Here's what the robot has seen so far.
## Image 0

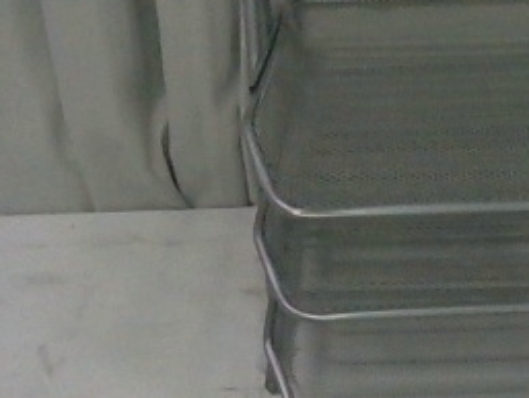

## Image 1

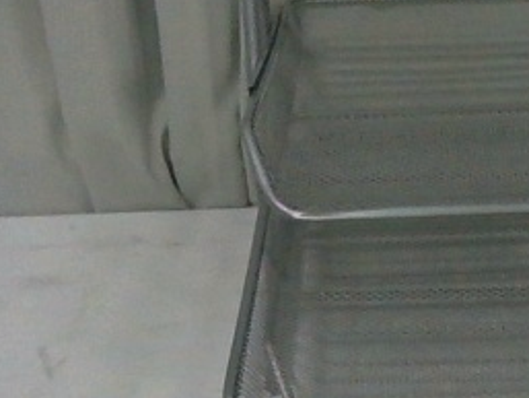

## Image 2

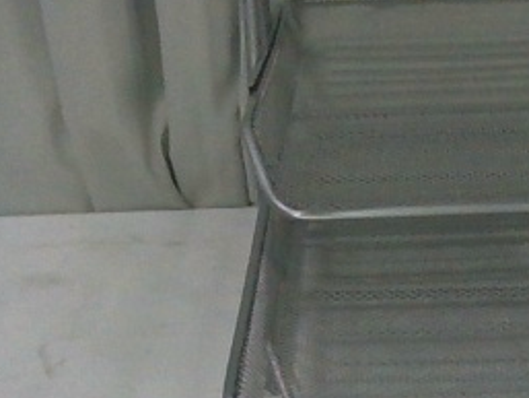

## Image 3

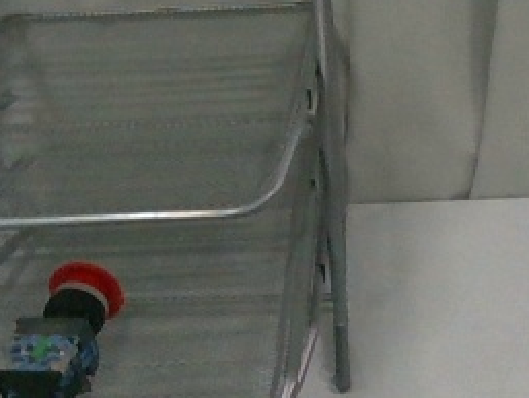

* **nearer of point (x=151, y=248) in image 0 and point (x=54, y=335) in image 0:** Point (x=54, y=335) in image 0.
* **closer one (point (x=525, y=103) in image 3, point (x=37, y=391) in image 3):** Point (x=37, y=391) in image 3.
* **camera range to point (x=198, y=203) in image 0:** 29.4in.
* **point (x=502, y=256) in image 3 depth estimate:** 25.2in.
